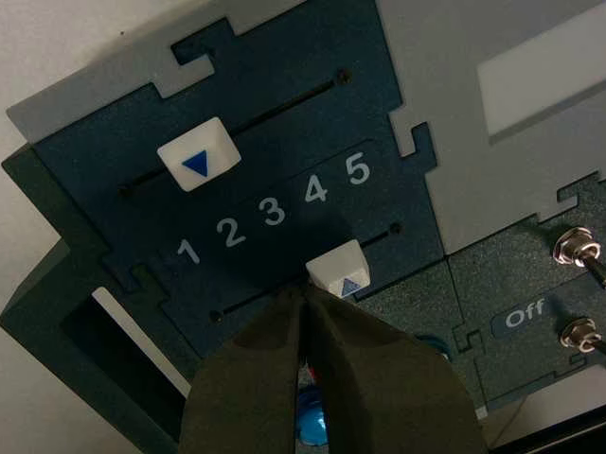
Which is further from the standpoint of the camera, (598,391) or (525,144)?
(598,391)

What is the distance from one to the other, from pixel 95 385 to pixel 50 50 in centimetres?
13.9

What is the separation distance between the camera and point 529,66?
0.426ft

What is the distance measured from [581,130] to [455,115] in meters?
0.05

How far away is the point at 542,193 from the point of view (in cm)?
15.3

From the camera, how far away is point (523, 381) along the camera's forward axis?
20.5cm

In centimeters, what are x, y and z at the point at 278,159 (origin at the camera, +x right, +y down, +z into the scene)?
(-0.7, -2.0, 12.2)

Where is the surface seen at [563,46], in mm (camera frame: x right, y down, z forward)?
(79, -55, 130)

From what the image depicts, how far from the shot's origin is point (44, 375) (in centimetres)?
24.2

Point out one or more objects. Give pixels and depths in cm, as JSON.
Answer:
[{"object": "toggle switches", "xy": [579, 250], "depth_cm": 16.2}, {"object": "bottom slider", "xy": [337, 270], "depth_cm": 13.5}, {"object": "dark teal slider panel", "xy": [112, 142], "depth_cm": 10.8}]

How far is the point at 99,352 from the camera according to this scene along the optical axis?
0.478 feet

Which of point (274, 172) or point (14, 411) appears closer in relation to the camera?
point (274, 172)

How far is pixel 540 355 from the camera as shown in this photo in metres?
0.20

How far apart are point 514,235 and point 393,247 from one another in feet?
0.16

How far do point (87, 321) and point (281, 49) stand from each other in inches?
4.64

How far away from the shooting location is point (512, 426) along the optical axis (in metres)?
0.39

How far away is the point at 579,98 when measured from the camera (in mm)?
139

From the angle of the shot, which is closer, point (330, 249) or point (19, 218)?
point (330, 249)
